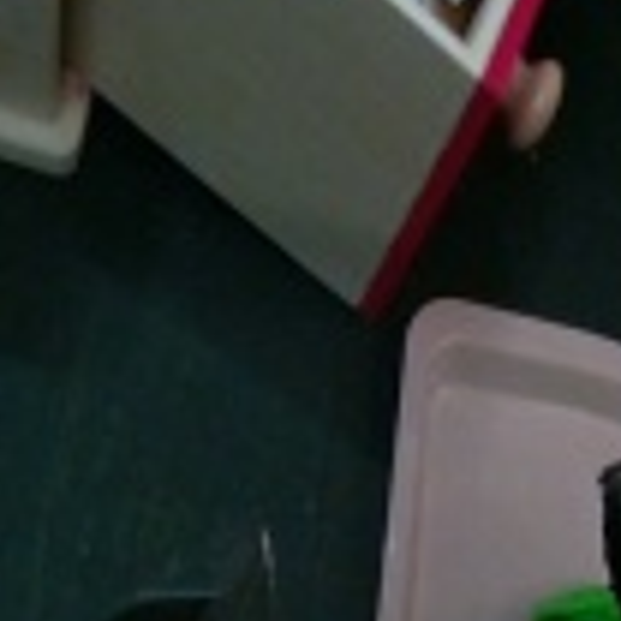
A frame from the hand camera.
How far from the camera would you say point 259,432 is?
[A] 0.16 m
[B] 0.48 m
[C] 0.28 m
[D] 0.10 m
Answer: C
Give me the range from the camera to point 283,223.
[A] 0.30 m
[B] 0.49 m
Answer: A
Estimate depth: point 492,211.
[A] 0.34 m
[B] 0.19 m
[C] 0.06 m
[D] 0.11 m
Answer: A
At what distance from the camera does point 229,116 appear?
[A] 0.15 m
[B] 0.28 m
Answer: B
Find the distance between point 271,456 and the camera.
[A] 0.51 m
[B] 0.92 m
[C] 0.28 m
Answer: C
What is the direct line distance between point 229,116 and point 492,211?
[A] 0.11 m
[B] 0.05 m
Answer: A
